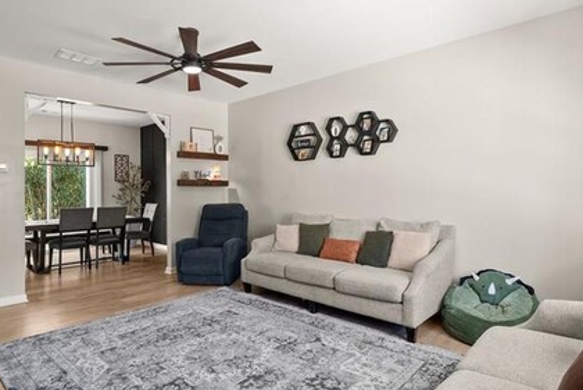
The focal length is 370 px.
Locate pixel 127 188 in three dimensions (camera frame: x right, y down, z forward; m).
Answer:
(-3.49, -0.15, 7.84)

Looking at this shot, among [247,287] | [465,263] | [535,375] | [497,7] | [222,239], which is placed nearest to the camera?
[535,375]

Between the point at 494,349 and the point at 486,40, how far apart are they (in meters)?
2.83

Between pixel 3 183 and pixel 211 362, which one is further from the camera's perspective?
pixel 3 183

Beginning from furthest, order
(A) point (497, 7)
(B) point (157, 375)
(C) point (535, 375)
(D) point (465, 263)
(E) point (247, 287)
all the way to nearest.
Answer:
1. (E) point (247, 287)
2. (D) point (465, 263)
3. (A) point (497, 7)
4. (B) point (157, 375)
5. (C) point (535, 375)

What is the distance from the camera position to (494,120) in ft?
11.0

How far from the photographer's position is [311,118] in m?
4.80

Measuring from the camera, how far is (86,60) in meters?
3.88

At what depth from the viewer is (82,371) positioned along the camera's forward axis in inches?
94.6

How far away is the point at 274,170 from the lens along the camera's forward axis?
5288 mm

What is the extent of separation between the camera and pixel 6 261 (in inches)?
153

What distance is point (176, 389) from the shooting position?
2210 mm

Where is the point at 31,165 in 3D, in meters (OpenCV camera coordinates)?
(-5.02, -0.57, 7.11)

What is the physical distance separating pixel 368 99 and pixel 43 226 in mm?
4925

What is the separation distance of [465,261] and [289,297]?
1842 mm

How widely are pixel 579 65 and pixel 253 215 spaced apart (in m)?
4.17

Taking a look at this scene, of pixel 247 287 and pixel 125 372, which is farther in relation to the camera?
pixel 247 287

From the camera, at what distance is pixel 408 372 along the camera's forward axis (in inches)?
94.6

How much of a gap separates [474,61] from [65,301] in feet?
15.6

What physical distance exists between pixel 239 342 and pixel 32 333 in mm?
1737

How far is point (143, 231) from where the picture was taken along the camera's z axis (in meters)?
6.73

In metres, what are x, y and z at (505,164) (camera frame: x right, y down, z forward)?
(1.92, -0.28, 3.31)

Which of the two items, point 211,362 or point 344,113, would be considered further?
point 344,113
